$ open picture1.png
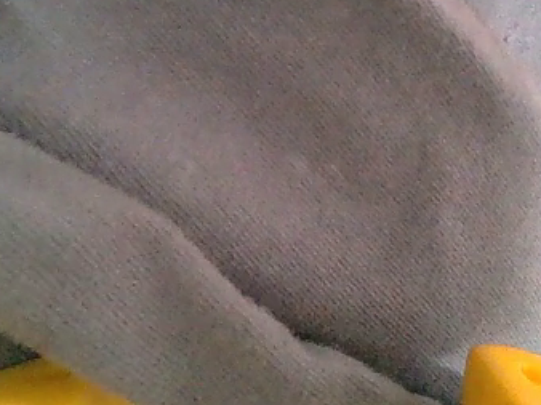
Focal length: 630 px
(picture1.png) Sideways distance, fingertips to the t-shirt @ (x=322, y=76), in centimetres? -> right 0.3
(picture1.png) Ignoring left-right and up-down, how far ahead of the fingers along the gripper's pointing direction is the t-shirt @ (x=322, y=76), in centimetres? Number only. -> 2.4
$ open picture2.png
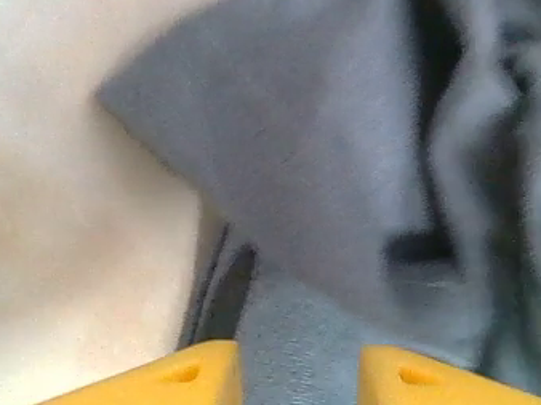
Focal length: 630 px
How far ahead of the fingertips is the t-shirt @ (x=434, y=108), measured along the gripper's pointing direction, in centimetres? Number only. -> 3.9
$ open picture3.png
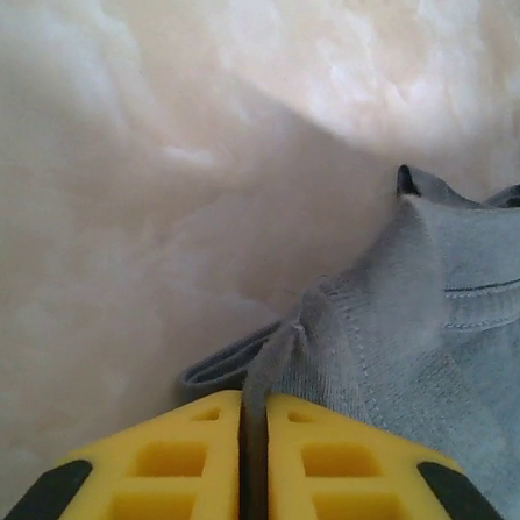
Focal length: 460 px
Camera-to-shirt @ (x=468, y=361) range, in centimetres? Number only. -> 13.4
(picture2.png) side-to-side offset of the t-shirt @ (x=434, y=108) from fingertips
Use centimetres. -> right 2.5
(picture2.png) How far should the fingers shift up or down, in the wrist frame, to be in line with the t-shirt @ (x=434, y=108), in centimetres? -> up 2.7
